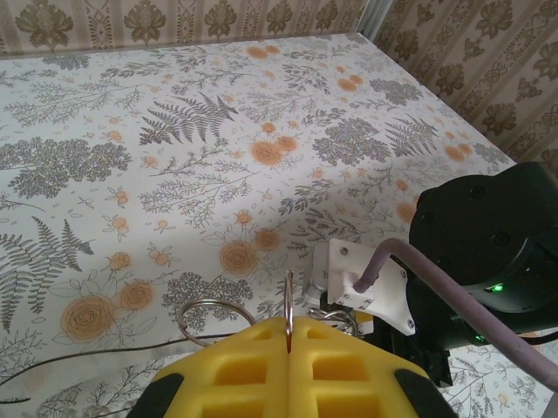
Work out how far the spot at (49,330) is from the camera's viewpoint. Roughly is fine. ~28 cm.
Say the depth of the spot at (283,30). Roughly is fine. ~74 cm.
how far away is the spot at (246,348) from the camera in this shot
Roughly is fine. ~7 cm.
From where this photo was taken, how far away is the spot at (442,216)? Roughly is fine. ~18 cm.
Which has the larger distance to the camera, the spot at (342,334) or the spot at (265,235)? The spot at (265,235).
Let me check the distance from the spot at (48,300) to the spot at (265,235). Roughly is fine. ~21 cm.
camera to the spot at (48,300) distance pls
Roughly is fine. ~29 cm.
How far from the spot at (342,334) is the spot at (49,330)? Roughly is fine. ~29 cm.
